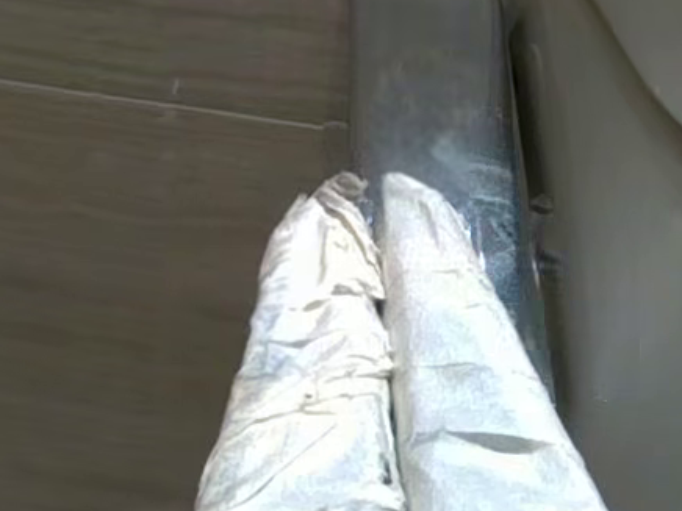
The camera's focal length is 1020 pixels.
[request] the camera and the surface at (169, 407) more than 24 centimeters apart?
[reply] yep
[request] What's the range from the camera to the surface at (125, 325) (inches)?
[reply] 19.0 inches
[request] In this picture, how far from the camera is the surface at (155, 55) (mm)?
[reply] 411 millimeters
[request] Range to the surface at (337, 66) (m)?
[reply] 0.416 meters
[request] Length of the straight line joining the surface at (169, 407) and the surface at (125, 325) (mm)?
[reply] 54 millimeters
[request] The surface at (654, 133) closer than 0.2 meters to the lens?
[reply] yep
